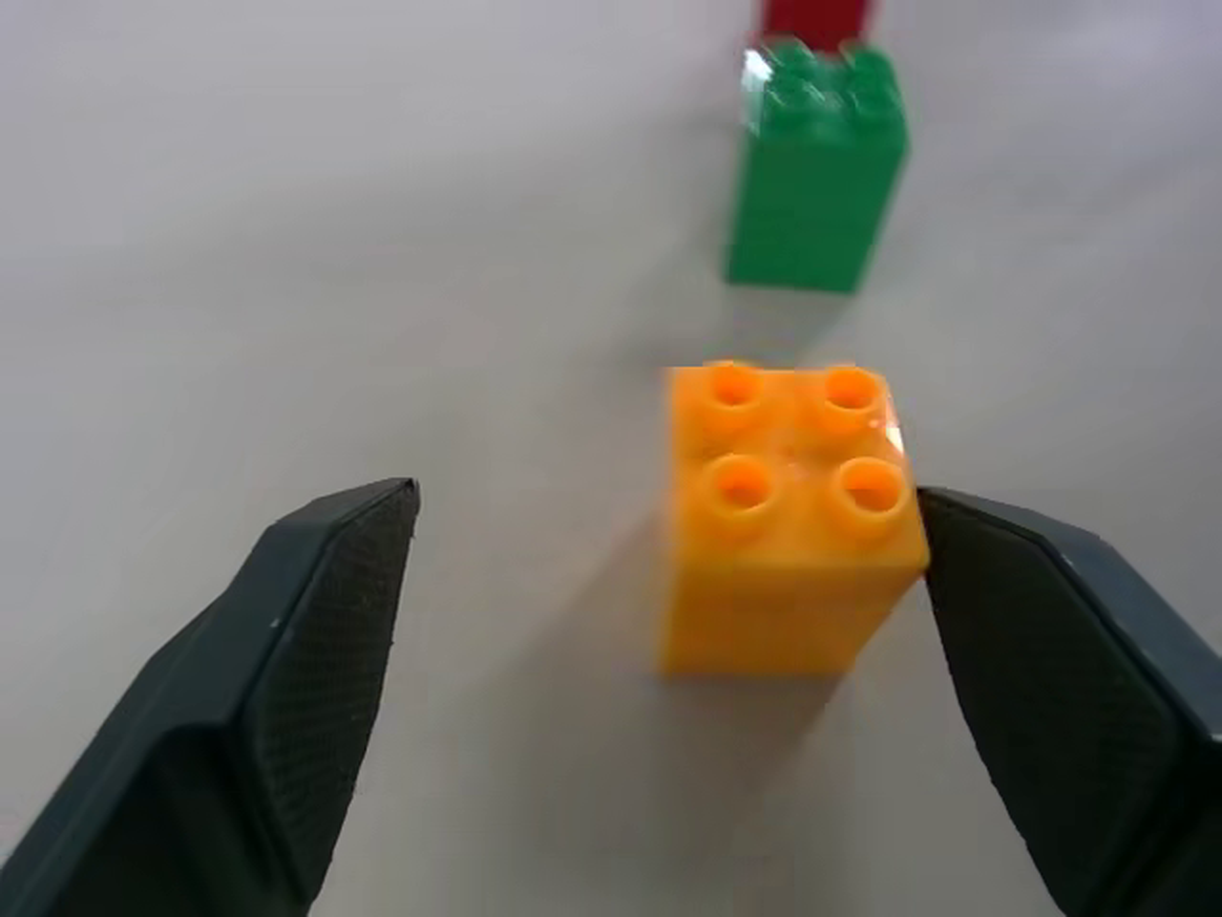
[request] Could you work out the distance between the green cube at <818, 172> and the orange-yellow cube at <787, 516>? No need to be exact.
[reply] 95 mm
